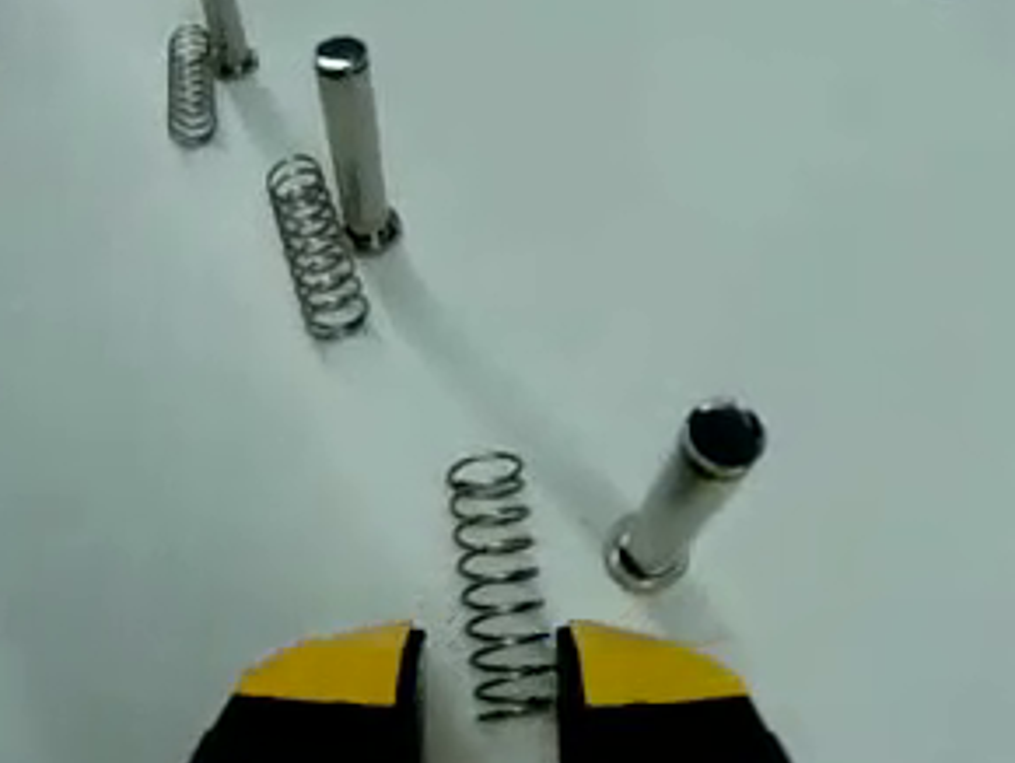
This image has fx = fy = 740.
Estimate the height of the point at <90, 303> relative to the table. Its height is 0 millimetres.
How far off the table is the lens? It's 142 millimetres up.
